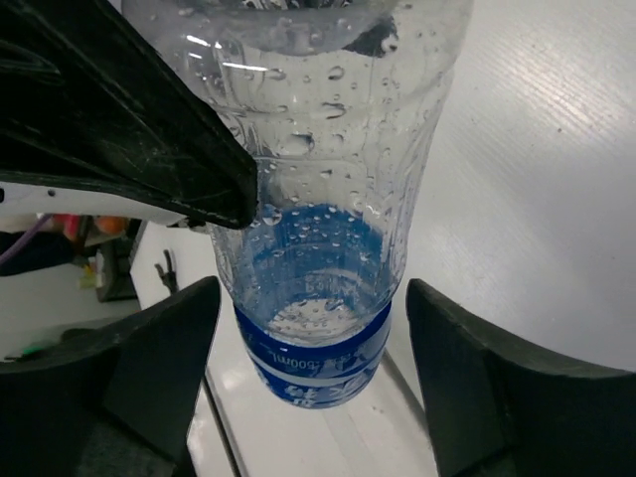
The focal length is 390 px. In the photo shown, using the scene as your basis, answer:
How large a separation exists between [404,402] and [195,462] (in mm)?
593

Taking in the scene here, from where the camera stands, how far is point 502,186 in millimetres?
351

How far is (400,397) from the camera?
1.418 ft

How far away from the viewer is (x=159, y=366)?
0.325 ft

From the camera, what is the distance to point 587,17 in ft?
0.99

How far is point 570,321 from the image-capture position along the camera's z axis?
0.31 meters

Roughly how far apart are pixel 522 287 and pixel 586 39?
20.6cm

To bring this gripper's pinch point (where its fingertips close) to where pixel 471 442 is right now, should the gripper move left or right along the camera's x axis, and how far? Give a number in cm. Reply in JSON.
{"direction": "right", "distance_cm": 3.6}

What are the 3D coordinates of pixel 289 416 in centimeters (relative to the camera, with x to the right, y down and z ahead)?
(-5.6, 27.3, 58.5)

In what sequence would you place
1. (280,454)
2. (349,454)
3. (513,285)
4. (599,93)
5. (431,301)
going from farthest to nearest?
(280,454) > (349,454) > (513,285) > (599,93) > (431,301)

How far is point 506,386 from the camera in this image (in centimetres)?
6.5

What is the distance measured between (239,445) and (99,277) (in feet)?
5.71

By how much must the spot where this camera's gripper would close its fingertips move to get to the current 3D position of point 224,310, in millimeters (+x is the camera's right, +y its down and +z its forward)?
(-180, 117, 557)

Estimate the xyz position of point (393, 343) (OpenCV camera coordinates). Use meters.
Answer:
(0.075, 0.123, 0.444)

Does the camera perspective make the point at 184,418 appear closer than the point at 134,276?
Yes

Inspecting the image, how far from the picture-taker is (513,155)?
34.3 cm

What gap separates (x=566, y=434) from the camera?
2.12 inches

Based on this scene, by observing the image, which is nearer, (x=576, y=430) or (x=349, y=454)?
(x=576, y=430)

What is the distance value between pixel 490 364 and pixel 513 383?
0.035 ft

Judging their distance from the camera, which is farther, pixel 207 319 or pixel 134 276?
pixel 134 276

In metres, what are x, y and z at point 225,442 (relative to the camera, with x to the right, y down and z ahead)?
(-0.188, 0.382, 0.714)

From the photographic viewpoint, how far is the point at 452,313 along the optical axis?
104 millimetres

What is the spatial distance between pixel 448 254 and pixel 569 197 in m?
0.12

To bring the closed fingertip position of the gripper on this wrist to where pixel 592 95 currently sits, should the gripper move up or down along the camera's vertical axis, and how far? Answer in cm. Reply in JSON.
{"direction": "up", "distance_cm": 12.8}

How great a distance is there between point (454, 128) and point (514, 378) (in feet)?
1.18

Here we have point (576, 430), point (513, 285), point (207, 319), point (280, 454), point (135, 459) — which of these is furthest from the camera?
point (280, 454)

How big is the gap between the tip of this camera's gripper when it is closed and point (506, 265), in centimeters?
26.2
